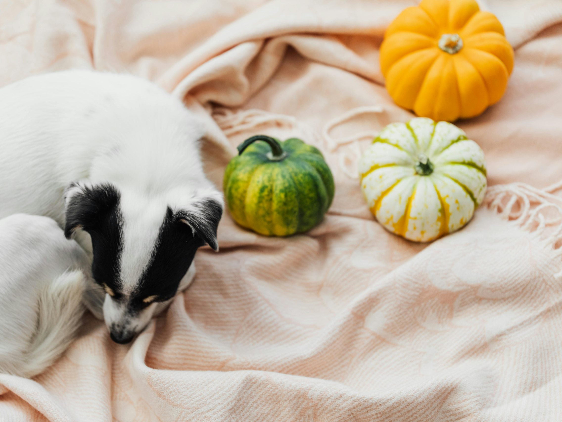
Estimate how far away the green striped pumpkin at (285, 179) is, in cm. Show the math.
Edges: (222, 185), (334, 185)
Actual size ≈ 7.4 cm
Size in pixels = 334 - 222 = 112 px
Focal length ≈ 1360 px
Depth = focal length × actual size / size in pixels = 1360 × 7.4 / 112 = 89.9 cm
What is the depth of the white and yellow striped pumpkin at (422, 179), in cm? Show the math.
Edges: (359, 177), (486, 177)
Actual size ≈ 8.3 cm
Size in pixels = 486 - 359 = 127 px
Depth = focal length × actual size / size in pixels = 1360 × 8.3 / 127 = 88.9 cm
